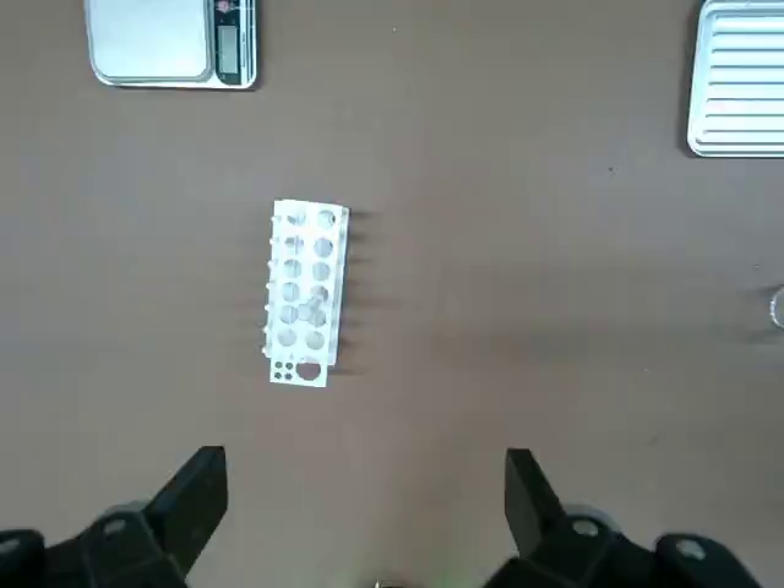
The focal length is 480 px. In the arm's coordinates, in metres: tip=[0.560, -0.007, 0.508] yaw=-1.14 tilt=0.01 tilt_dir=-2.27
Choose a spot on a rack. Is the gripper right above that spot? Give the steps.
Rack: pixel (308, 295)
Where the gripper would land: (392, 287)
Offset right in the image ≈ -0.100 m
Offset up in the image ≈ 0.001 m
Image right, in the arm's axes = (cos(yaw), sin(yaw)) = (cos(-1.14), sin(-1.14)) = (0.418, -0.909)
Image up, in the arm's axes = (-sin(yaw), cos(yaw)) = (0.909, 0.418)
Move = offset right × image right + offset up × image up = -0.100 × (0.418, -0.909) + 0.001 × (0.909, 0.418) = (-0.041, 0.091) m
New position = tip + move = (0.560, -0.007) + (-0.041, 0.091) = (0.519, 0.084) m
Length of the move = √((-0.041)² + 0.091²) = 0.100 m
Lined up (within 0.02 m)? 0.100 ≥ 0.02, so no
